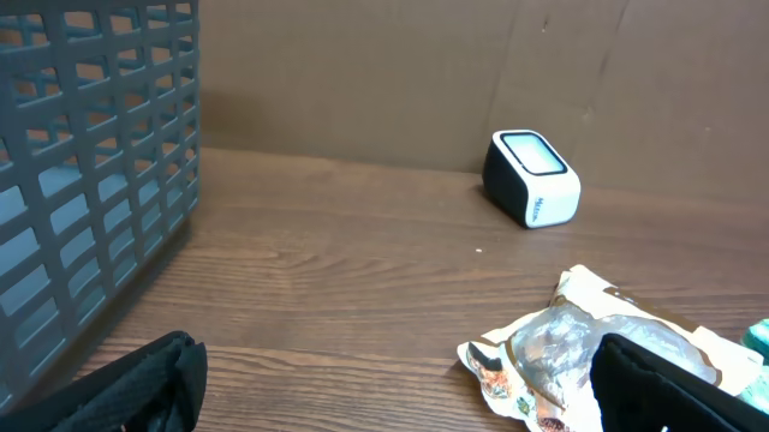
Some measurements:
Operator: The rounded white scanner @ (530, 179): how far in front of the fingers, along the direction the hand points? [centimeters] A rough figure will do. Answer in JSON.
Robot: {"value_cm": 37}
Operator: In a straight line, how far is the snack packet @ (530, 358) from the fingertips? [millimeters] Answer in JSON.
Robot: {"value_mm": 228}
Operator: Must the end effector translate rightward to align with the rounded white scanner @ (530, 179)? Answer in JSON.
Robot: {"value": true}
